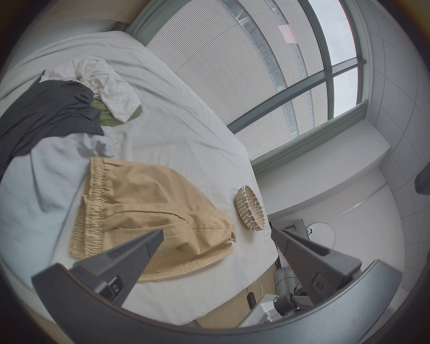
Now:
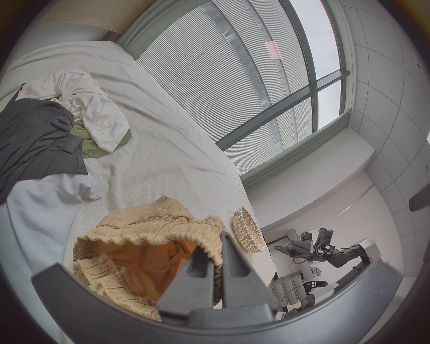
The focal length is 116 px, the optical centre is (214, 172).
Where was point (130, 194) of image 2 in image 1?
[139, 156]
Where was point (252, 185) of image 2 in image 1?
[263, 171]
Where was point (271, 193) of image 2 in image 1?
[282, 180]
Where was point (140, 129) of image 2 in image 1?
[151, 105]
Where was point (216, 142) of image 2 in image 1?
[227, 125]
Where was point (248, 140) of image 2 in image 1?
[260, 124]
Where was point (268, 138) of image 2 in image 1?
[282, 123]
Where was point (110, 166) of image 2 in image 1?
[123, 133]
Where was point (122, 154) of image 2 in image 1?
[134, 125]
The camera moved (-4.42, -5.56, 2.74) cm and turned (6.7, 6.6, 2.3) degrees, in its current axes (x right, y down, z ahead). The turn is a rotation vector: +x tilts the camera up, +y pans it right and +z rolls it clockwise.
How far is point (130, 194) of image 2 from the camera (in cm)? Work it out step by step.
In image 1: (139, 156)
Lens distortion: too large to triangulate
Depth ~ 23.7 cm
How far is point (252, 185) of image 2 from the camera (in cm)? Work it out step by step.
In image 1: (263, 171)
Lens distortion: small
Corrected for the turn = (263, 171) rotated by (-6.7, -6.6, -2.3) degrees = (248, 183)
Disparity in x = 248 - 252 = -4 px, too small to triangulate
Depth ~ 197.6 cm
